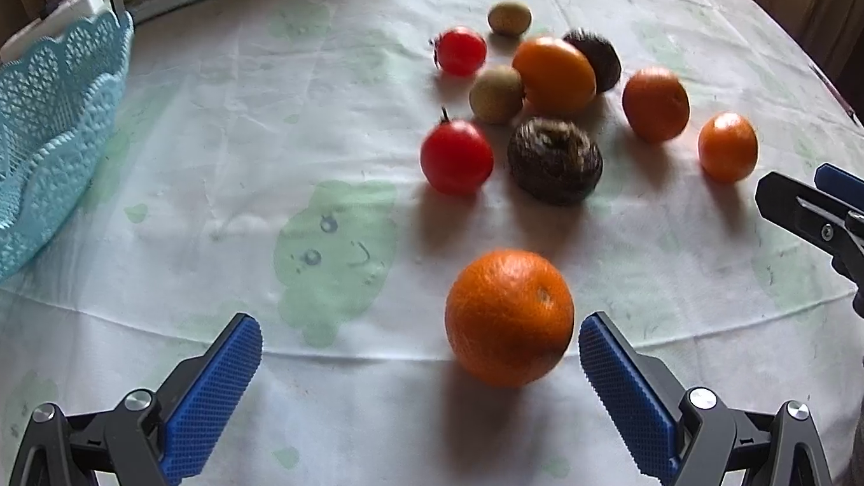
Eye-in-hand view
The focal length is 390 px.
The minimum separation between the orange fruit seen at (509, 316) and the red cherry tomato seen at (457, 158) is 0.039 meters.
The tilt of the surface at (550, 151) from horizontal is 26 deg.
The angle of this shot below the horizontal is 60 deg.
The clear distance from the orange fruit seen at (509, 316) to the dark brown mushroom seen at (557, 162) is 0.043 meters.
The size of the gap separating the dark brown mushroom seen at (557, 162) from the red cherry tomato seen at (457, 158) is 0.010 meters.
